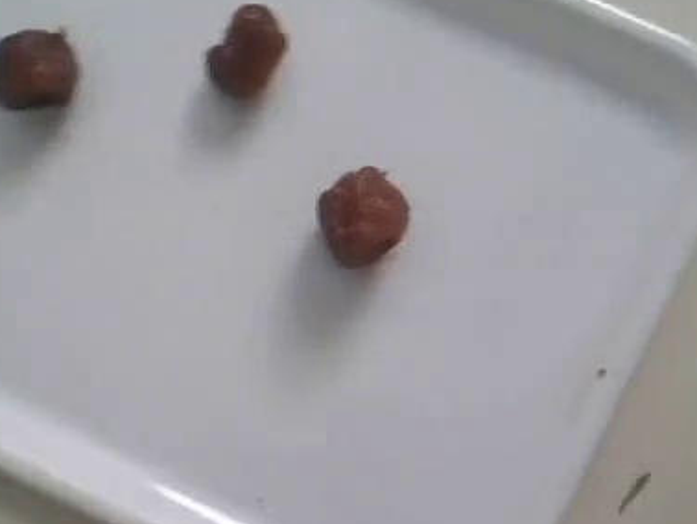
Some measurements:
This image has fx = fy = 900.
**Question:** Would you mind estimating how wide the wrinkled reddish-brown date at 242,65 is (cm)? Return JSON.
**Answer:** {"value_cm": 1.6}

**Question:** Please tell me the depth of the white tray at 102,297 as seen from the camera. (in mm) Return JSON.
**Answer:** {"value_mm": 275}

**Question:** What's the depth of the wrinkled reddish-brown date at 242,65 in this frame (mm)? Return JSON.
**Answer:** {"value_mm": 259}

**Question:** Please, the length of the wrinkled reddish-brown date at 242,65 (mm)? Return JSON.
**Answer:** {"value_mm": 25}

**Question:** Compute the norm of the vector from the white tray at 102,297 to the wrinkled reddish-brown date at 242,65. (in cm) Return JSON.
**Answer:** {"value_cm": 8.0}

